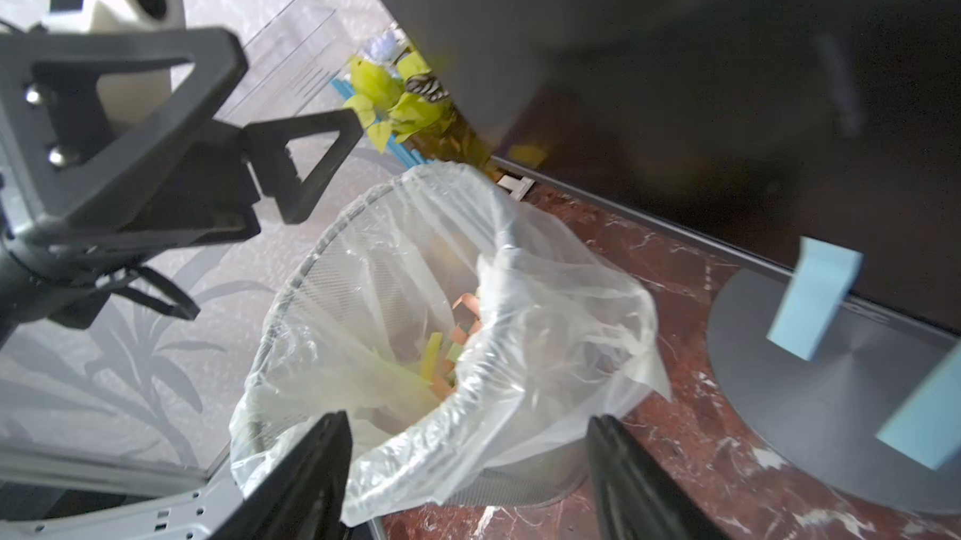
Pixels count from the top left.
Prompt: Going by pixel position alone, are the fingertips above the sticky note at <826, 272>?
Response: no

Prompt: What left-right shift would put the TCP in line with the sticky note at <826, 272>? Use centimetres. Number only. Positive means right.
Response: 17.7

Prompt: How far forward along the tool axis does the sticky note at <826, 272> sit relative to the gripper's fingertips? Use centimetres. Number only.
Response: 8.7

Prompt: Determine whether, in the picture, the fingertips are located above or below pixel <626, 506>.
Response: above

